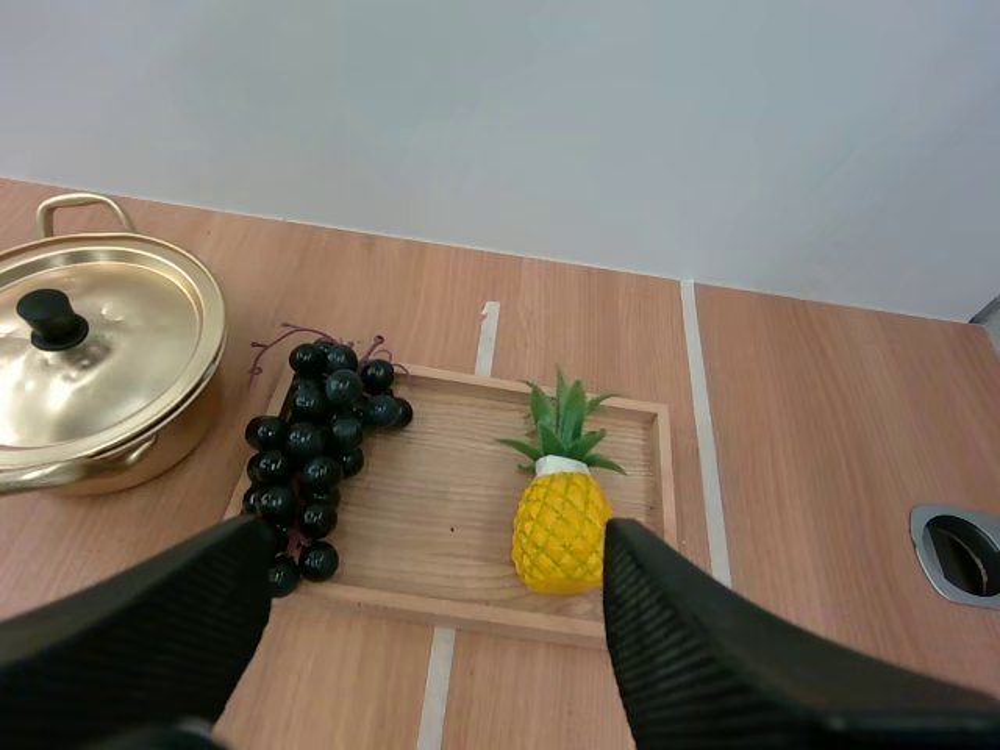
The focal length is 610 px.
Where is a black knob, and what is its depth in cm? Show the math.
Position in the image: (60, 328)
Edge pixels: (37, 289), (67, 347)
Apparent size = sqrt((67 - 37)^2 + (347 - 289)^2) = 65 px
Physical size: about 3.3 cm
Distance = focal length * physical size / apparent size = 610 * 3.3 / 65 = 31.0 cm
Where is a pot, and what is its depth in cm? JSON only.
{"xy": [113, 319], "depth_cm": 34.8}
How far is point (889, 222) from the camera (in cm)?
46.0
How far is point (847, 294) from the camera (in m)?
0.523
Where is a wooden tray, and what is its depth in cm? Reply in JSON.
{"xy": [425, 530], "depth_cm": 36.4}
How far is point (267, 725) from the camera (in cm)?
30.4
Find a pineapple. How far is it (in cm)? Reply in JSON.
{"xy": [564, 511], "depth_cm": 31.9}
